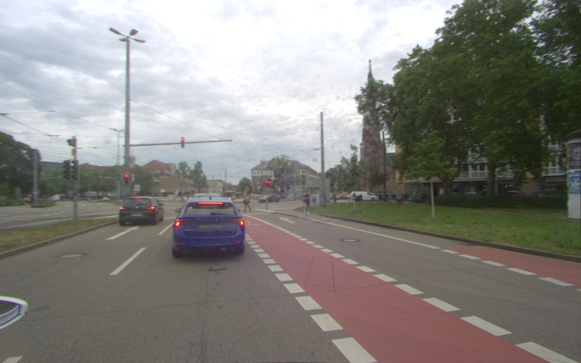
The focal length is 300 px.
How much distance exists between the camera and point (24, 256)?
23.5 feet

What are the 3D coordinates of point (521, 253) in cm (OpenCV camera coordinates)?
(625, 172, 806)

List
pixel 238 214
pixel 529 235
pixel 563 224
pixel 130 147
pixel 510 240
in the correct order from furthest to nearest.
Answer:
1. pixel 130 147
2. pixel 563 224
3. pixel 529 235
4. pixel 510 240
5. pixel 238 214

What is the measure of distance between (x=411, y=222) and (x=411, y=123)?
59.4 feet

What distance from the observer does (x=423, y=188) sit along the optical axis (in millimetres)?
52657

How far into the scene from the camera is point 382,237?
35.7ft

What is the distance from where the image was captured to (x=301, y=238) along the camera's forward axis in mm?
10500

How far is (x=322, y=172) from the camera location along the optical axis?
32787mm

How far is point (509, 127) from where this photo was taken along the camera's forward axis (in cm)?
2176

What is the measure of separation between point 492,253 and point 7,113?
72.1ft

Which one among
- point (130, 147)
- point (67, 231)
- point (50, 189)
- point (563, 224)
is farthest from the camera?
point (50, 189)

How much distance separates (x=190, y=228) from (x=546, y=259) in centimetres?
845

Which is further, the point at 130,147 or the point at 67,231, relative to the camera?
the point at 130,147

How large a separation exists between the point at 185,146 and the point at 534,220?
940 inches

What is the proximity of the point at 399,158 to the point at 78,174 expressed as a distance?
3936 centimetres

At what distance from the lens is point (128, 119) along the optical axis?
2324cm

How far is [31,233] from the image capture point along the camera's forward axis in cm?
1078

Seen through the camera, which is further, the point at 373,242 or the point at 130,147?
the point at 130,147

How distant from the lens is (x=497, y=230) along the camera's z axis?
11.7 metres

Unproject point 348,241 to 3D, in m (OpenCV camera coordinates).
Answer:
(1.90, 1.73, 9.85)

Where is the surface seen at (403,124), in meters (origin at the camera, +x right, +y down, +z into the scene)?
(11.29, -6.09, 29.86)

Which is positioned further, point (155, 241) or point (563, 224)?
point (563, 224)

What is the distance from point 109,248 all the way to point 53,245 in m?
2.05
